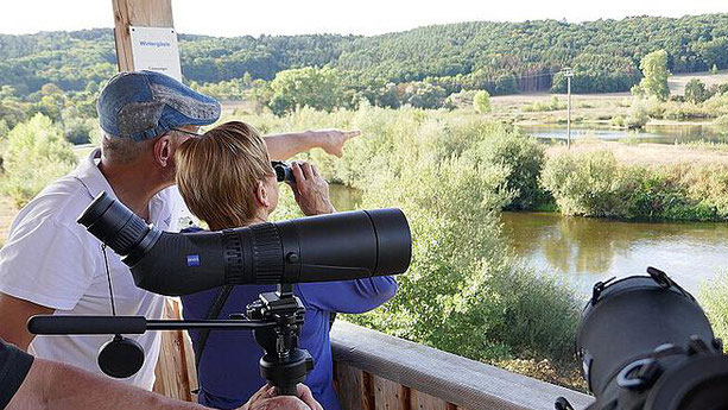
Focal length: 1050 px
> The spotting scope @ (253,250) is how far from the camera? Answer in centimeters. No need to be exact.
120cm
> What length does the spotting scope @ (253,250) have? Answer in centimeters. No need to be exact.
38cm
